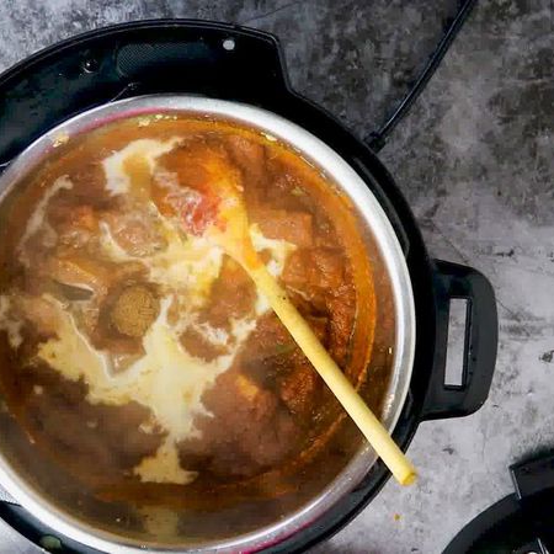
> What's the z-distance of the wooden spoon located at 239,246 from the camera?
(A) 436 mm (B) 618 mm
(B)
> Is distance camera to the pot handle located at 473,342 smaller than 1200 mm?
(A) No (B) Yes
(B)
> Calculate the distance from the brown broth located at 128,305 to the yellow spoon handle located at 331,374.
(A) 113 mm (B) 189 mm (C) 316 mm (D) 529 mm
(A)
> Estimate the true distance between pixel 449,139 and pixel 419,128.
19 mm
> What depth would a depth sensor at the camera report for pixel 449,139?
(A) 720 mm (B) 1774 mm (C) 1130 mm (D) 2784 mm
(A)
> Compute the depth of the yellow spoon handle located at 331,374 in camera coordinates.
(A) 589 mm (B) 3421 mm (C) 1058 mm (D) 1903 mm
(A)
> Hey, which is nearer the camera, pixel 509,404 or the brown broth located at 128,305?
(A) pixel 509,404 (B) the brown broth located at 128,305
(B)
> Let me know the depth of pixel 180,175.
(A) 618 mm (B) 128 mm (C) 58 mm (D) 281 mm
(A)
